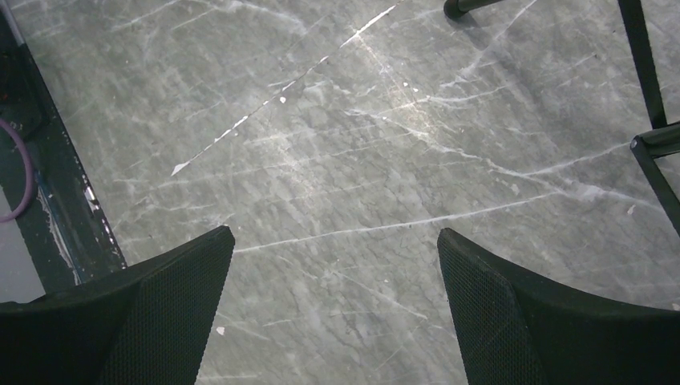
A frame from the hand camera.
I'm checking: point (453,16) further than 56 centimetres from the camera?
No
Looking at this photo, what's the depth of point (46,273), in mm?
418 millimetres
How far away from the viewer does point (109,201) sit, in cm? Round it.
40 centimetres
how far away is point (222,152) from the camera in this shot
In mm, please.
365 millimetres
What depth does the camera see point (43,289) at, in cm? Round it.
42 centimetres
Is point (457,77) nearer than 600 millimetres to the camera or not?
Yes
